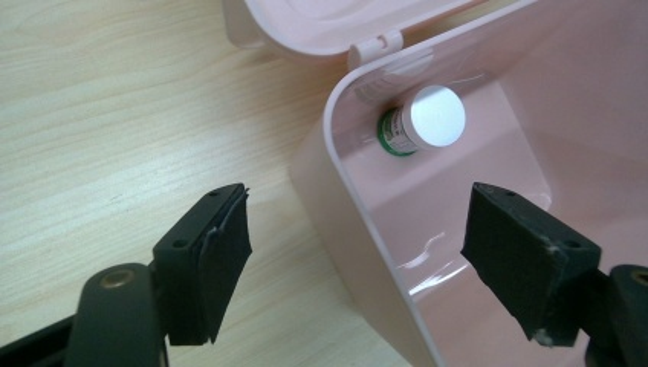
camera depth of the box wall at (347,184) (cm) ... 11.9
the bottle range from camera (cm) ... 20.8
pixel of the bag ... Not in view.
